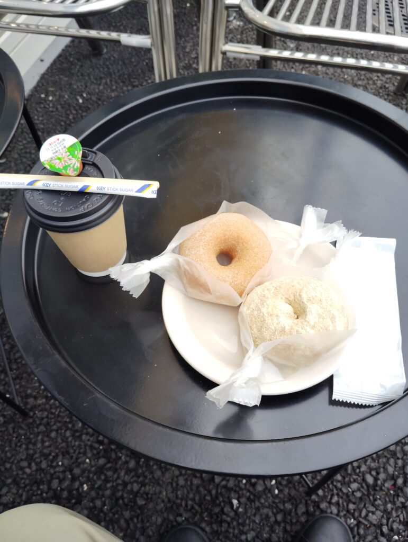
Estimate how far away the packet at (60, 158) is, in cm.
35.4
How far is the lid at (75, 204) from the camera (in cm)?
36.5
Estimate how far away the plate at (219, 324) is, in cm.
39.0
